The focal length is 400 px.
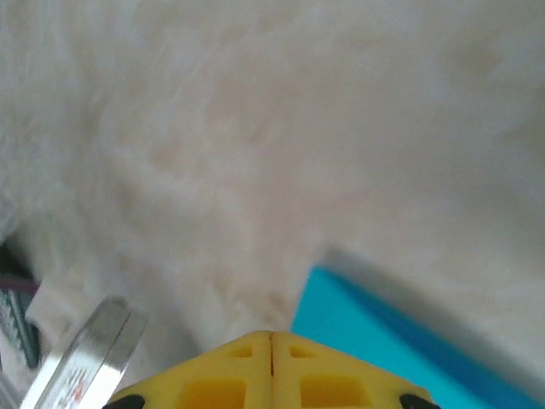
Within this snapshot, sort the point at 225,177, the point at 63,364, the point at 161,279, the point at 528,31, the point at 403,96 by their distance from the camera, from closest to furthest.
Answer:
1. the point at 528,31
2. the point at 403,96
3. the point at 63,364
4. the point at 225,177
5. the point at 161,279

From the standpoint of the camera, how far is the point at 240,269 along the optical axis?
18.4cm

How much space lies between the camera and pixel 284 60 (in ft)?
0.487

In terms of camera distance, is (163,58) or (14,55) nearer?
(163,58)

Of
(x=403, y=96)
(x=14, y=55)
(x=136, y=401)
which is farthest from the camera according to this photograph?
(x=14, y=55)

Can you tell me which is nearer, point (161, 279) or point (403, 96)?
point (403, 96)

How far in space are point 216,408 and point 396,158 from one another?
89 millimetres

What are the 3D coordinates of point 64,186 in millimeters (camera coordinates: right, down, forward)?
(-160, -14, 305)

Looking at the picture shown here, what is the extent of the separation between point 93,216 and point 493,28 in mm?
260

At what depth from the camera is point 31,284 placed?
37.8 centimetres

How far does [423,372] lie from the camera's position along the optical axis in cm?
11.2

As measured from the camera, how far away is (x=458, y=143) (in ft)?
0.371

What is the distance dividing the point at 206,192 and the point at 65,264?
206 mm

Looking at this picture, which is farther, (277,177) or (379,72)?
(277,177)

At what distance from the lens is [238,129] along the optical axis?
17.0 cm

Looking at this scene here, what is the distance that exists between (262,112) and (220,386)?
11.2 cm

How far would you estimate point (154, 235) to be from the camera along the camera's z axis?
228mm

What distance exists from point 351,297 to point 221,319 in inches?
3.35

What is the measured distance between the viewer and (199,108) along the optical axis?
18.5cm

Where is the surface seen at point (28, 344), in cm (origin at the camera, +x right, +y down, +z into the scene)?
(-24.5, 14.0, 39.7)

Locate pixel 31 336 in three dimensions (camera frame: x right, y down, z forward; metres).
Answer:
(-0.242, 0.132, 0.397)

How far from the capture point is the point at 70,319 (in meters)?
0.179

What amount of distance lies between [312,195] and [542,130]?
0.243 ft
